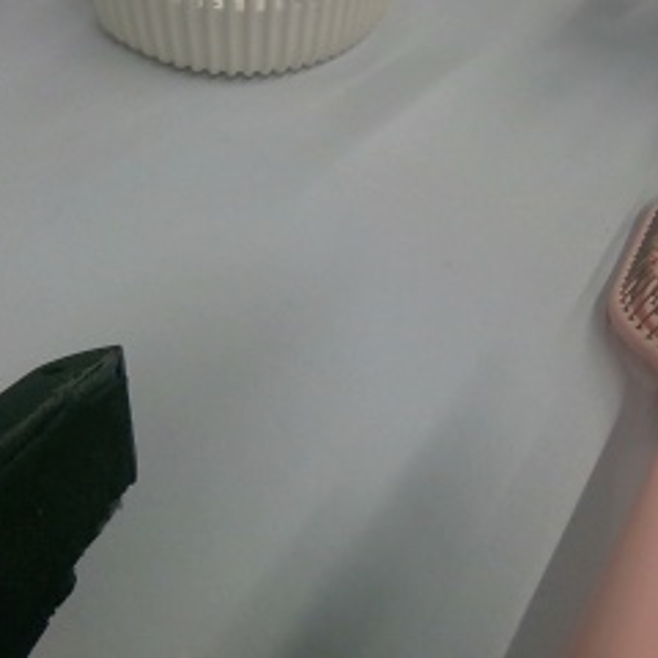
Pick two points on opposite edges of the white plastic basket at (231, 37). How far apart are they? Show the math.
Physical size ≈ 10.5 cm
Opposite edges: (119, 38), (360, 38)
Size in pixels = 360 − 119 = 241 px
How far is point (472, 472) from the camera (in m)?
0.169
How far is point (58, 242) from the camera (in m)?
0.194
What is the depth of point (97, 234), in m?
0.198
